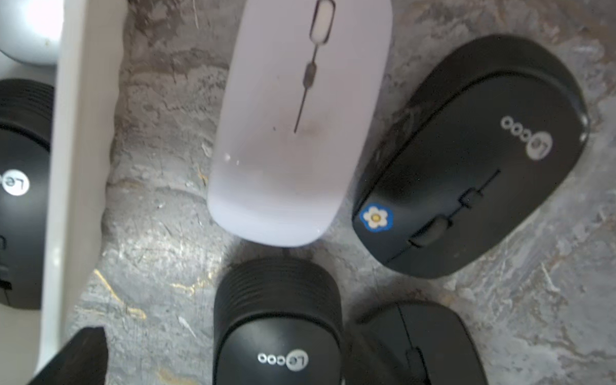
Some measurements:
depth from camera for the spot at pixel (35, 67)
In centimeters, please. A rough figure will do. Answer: 12
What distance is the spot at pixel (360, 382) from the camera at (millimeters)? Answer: 96
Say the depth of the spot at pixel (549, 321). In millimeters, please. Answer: 211
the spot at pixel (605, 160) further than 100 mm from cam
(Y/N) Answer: Y.
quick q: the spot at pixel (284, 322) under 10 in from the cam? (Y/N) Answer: Y.
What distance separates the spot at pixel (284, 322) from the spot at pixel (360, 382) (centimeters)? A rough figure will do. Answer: 6
